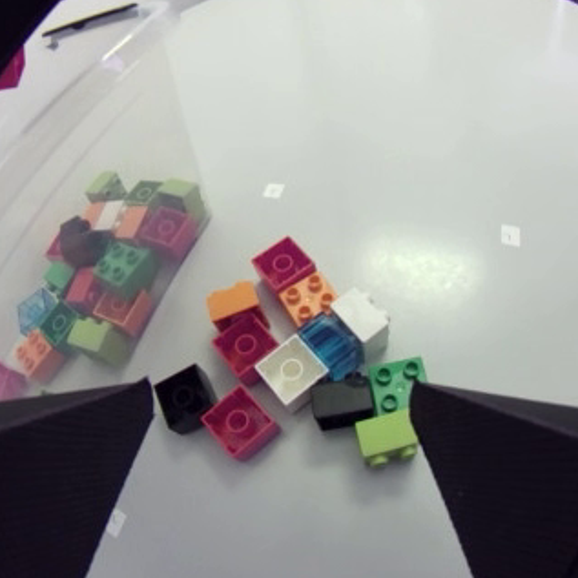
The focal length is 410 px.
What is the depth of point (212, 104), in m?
0.444
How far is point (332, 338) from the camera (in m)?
0.232
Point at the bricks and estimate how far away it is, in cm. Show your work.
Position in the image: (298, 360)
Opposite edges: (272, 391), (313, 354)
Apparent size = √((313 - 272)² + (391 - 354)²) = 55 px
Actual size ≈ 3.1 cm
Distance from the camera = focal length · actual size / apparent size = 410 · 3.1 / 55 = 23.1 cm
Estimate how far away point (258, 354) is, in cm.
24.9
